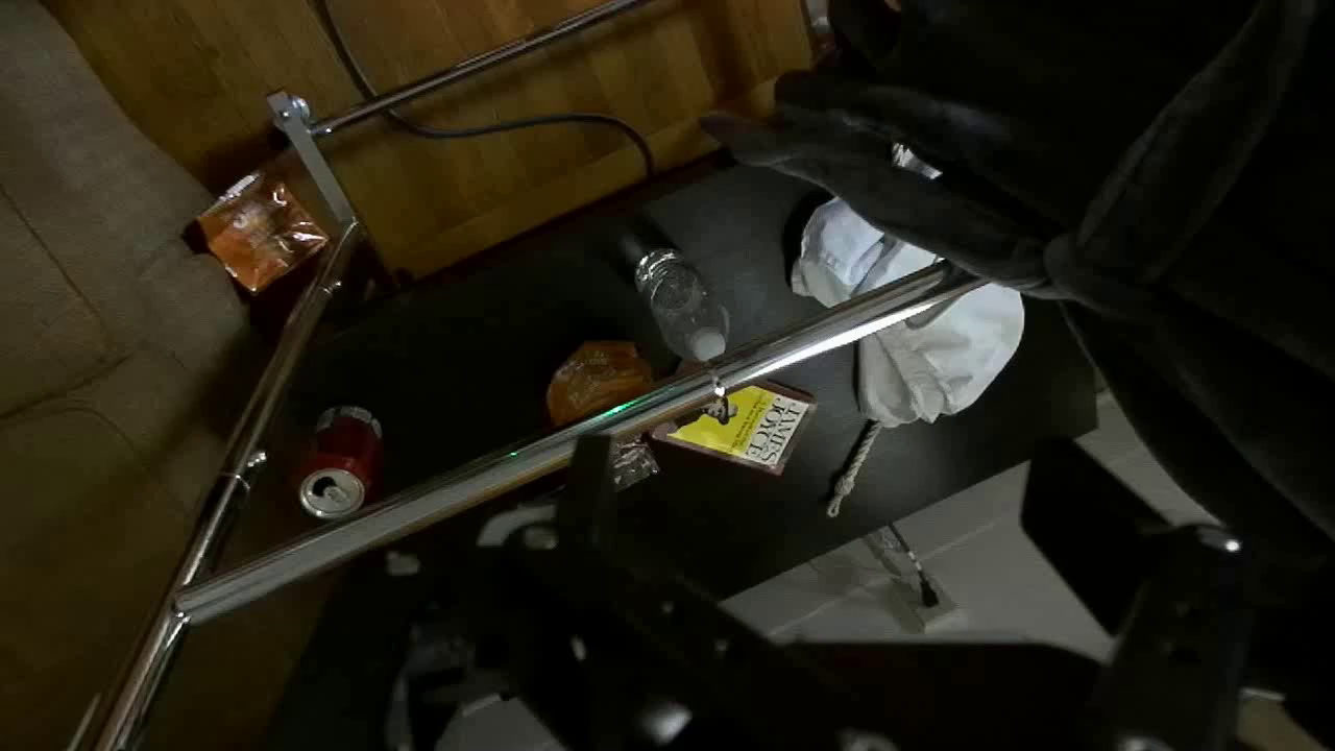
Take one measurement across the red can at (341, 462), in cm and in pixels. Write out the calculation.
Real size ≈ 6.5 cm
Edges: (310, 451), (379, 477)
Size in pixels = √((379 - 310)² + (477 - 451)²) = 74 px
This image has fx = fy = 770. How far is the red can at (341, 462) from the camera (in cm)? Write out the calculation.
Depth = focal length · real size / size in pixels = 770 · 6.5 / 74 = 67.6 cm
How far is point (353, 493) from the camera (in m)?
0.694
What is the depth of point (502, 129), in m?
1.133
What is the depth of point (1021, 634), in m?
1.260
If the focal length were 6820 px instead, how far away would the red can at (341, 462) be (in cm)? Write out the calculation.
Depth = focal length · real size / size in pixels = 6820 · 6.5 / 74 = 599.1 cm
